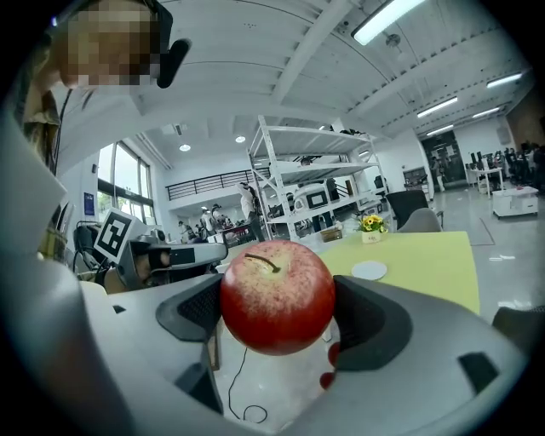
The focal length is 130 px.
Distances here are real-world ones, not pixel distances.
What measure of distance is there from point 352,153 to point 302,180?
1.373 metres

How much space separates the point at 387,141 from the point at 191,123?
7.733m

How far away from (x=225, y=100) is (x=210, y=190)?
5776mm

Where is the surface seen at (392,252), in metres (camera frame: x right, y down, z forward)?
(0.594, 0.197, 0.505)

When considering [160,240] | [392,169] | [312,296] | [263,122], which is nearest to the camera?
[312,296]

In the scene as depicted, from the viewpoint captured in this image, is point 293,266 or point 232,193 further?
point 232,193

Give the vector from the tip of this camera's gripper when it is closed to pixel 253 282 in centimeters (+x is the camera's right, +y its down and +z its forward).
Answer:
(-0.6, -1.4, -3.9)

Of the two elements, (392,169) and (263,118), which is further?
(392,169)

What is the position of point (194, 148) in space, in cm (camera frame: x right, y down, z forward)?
(-423.8, -339.3, 558.2)

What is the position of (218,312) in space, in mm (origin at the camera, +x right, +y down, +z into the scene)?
(-40, 68, 72)

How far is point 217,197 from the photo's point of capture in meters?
6.477

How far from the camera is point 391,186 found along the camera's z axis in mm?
4227

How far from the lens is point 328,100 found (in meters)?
1.865

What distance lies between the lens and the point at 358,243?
78.0 cm

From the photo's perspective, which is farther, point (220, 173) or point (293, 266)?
point (220, 173)

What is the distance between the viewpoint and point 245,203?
249.3 centimetres

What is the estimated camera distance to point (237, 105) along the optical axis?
4.620 feet

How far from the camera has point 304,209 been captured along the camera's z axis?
1286mm

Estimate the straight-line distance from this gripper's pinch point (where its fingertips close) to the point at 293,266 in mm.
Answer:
42

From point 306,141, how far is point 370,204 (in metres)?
1.447

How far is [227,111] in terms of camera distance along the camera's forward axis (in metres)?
1.420

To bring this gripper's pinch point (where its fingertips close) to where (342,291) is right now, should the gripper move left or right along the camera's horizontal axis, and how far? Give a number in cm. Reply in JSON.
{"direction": "right", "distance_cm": 4.8}

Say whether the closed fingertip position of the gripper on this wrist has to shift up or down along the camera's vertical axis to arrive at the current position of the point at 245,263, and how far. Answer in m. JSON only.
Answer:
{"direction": "up", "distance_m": 0.021}

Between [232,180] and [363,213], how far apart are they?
6452 millimetres

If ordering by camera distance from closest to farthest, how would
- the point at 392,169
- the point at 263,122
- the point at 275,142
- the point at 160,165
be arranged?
1. the point at 263,122
2. the point at 275,142
3. the point at 392,169
4. the point at 160,165

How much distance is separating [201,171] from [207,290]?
765.1cm

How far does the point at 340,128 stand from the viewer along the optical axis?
218.8 cm
